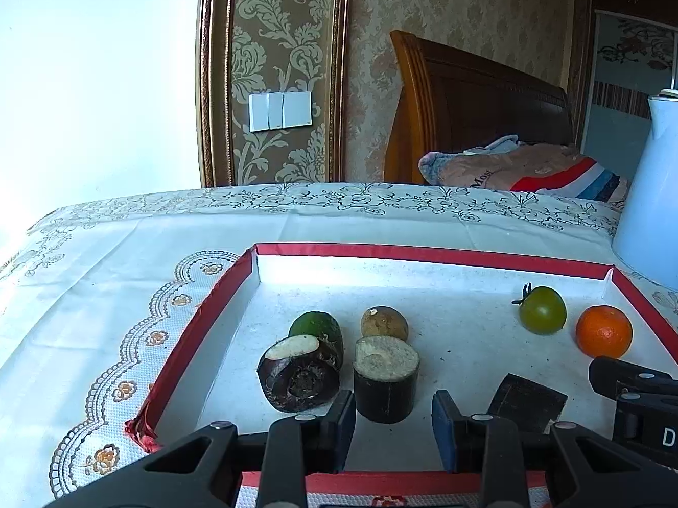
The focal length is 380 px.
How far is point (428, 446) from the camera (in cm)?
18.4
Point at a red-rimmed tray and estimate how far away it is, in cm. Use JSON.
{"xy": [429, 254], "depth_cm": 29.9}
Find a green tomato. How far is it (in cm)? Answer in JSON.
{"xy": [542, 310], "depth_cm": 25.2}
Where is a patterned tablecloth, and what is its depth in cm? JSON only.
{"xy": [117, 285], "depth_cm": 28.5}
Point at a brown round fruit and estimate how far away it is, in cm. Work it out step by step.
Pixel: (384, 323)
Edge pixels: (360, 320), (408, 325)
Apparent span = sqrt((408 - 360)**2 + (325 - 320)**2) = 48 px
Actual span ~ 2.9 cm
Distance = focal length * actual span / apparent span = 380 * 2.9 / 48 = 23.0 cm
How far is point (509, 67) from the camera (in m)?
1.496
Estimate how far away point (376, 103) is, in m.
1.070
